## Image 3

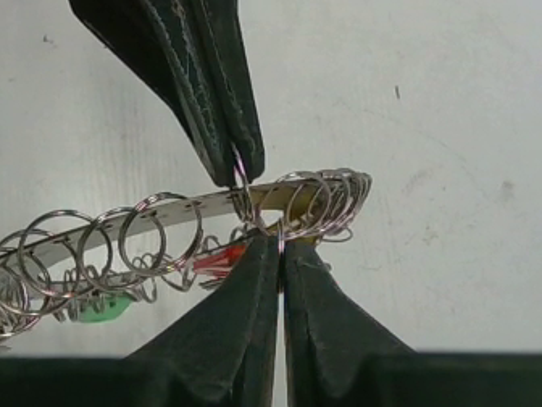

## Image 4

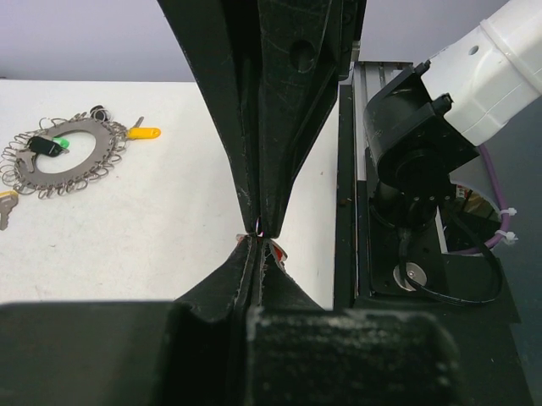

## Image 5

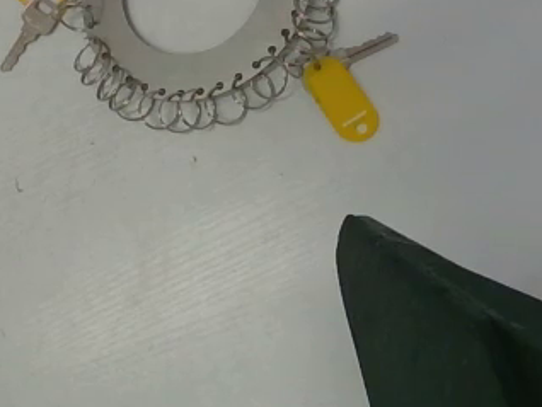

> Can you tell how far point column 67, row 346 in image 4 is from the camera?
1.2 inches.
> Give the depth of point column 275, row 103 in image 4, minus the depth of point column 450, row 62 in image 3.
-17.9 inches.
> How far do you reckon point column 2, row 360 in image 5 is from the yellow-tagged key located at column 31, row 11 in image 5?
8.4 inches.
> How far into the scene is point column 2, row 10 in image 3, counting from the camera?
17.3 inches.
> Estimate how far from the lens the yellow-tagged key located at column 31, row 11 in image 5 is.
15.6 inches.
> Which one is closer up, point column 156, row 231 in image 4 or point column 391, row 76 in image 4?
Point column 156, row 231 in image 4.
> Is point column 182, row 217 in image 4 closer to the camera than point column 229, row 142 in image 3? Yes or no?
No.
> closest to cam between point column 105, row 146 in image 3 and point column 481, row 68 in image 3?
Point column 105, row 146 in image 3.
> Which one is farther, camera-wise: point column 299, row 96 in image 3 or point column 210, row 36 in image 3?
Point column 299, row 96 in image 3.
